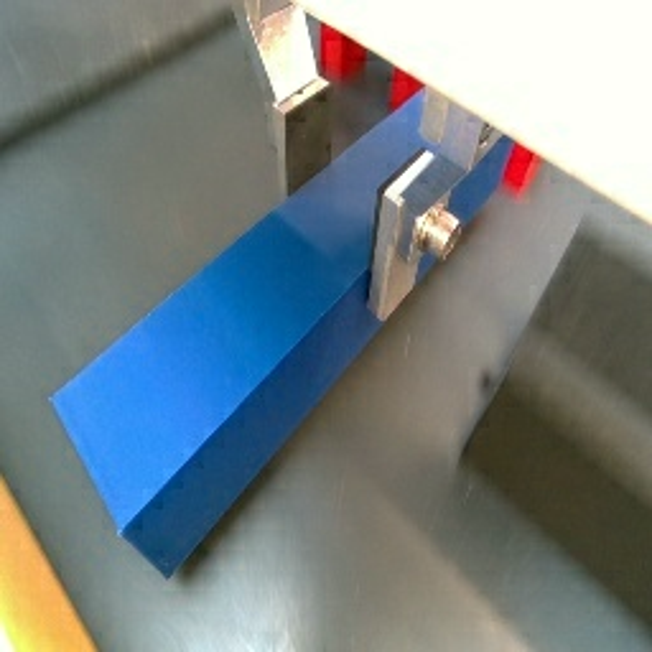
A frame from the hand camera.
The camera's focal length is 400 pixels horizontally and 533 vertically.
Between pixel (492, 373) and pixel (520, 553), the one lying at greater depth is pixel (492, 373).
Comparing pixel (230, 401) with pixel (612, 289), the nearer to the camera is pixel (230, 401).
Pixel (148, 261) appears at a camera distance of 19.6cm.
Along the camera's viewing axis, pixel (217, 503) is 13.2cm out.
